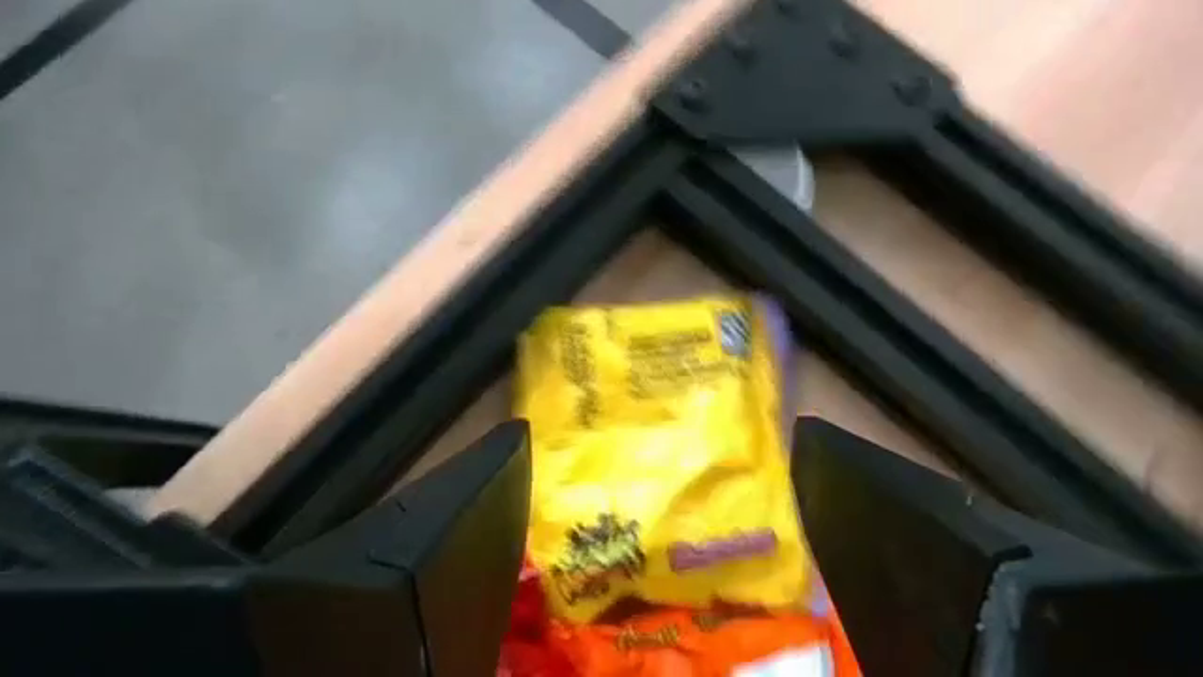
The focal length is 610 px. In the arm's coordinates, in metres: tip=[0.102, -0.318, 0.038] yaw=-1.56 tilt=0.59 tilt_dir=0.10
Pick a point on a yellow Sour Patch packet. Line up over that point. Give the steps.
Yellow Sour Patch packet: at (666, 527)
Where the gripper would land: (666, 451)
Gap right in the picture ≈ 0.000 m
Gap up in the picture ≈ -0.017 m
Picture right, in the arm's axes = (cos(yaw), sin(yaw)) = (cos(-1.56), sin(-1.56)) = (0.011, -1.000)
Picture up, in the arm's axes = (-sin(yaw), cos(yaw)) = (1.000, 0.011)
Move = gap right × picture right + gap up × picture up = 0.000 × (0.011, -1.000) + (-0.017) × (1.000, 0.011) = (-0.017, 0.000) m
Goal = tip + move = (0.102, -0.318) + (-0.017, 0.000) = (0.085, -0.318) m
Distance to move = √((-0.017)² + 0.000²) = 0.017 m
Lined up to begin with (within 0.02 m)? 0.017 < 0.02, so yes
